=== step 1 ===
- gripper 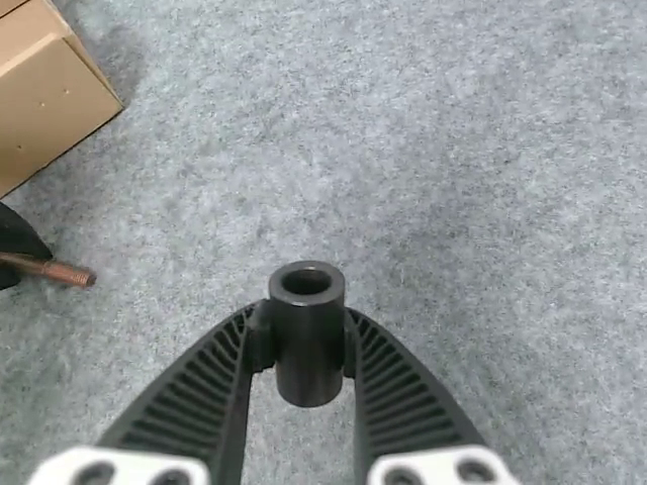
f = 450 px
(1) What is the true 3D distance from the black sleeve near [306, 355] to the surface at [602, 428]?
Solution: ~15.9 centimeters
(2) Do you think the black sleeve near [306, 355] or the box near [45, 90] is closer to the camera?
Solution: the black sleeve
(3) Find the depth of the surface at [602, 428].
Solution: ~20.2 centimeters
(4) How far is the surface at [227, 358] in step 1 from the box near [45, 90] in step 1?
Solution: ~26.2 centimeters
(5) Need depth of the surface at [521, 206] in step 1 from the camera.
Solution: ~25.0 centimeters
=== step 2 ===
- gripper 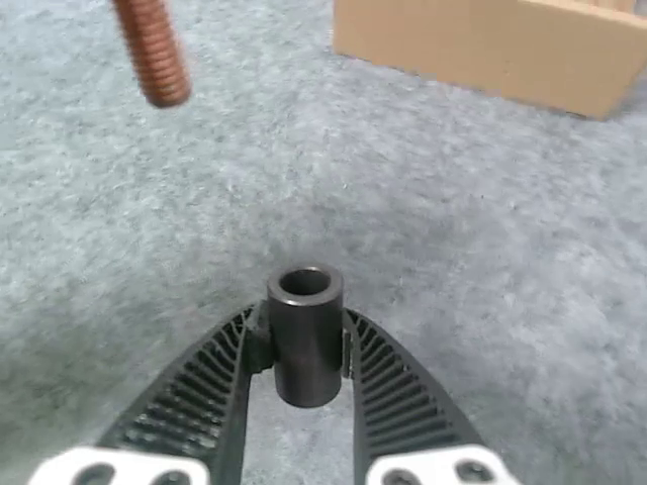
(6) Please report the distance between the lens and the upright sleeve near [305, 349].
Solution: ~12.1 centimeters
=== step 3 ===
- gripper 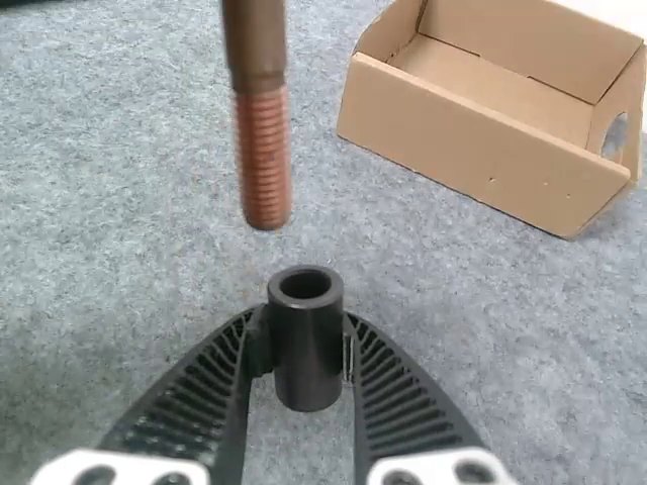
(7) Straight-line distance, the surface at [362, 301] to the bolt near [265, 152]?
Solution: ~19.6 centimeters
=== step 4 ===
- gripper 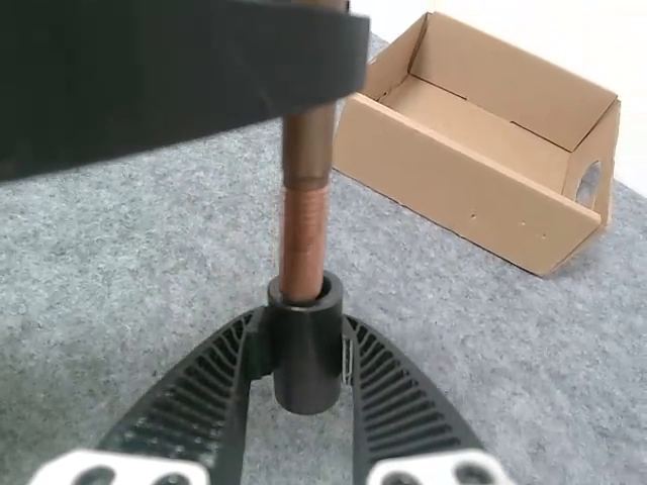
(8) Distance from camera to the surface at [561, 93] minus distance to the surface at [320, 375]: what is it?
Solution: ~29.6 centimeters
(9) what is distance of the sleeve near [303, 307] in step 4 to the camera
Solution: ~11.4 centimeters
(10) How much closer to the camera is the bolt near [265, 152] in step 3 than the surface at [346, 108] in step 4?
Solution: 23.8 centimeters
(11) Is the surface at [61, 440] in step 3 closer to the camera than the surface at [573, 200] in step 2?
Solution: yes
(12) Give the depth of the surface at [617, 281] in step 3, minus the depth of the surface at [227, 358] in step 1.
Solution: 20.3 centimeters
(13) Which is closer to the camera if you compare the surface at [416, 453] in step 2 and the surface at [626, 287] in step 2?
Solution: the surface at [416, 453] in step 2
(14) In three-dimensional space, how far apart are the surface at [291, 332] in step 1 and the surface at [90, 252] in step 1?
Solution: ~21.6 centimeters
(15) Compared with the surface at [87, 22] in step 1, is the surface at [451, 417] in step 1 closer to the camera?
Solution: yes
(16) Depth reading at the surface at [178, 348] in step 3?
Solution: ~23.5 centimeters
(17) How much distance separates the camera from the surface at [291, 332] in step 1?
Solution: ~11.8 centimeters
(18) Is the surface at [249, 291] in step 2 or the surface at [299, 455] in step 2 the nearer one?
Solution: the surface at [299, 455] in step 2
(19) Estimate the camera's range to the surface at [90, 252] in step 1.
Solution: ~28.3 centimeters
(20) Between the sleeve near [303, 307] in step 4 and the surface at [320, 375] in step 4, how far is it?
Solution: ~2.3 centimeters
